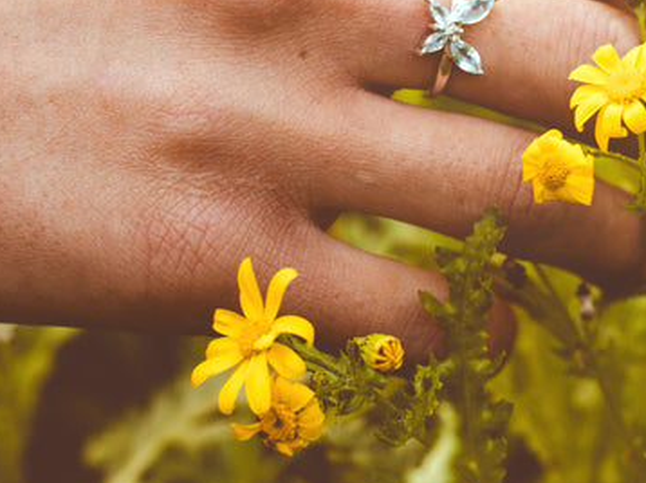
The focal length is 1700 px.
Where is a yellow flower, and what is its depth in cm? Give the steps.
Position in the image: (253, 343)
Edge pixels: (230, 413), (282, 267)
Size in the image = sqrt((282 - 230)**2 + (413 - 267)**2) = 155 px
Actual size ~ 2.4 cm
Depth = focal length * actual size / size in the image = 1700 * 2.4 / 155 = 26.3 cm
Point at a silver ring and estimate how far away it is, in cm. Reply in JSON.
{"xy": [453, 31], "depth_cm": 27.9}
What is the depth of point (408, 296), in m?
0.276
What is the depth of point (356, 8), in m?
0.281
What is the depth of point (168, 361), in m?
0.389
